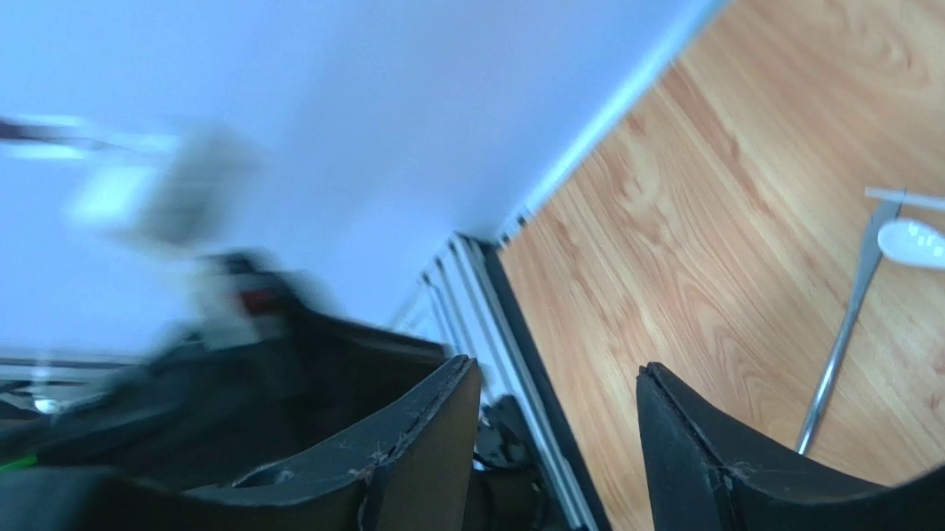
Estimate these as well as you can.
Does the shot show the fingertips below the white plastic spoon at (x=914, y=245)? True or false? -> True
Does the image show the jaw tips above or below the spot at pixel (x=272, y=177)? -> Below
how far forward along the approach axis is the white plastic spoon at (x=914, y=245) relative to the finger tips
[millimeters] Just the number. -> 164
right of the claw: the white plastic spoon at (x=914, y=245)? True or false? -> True
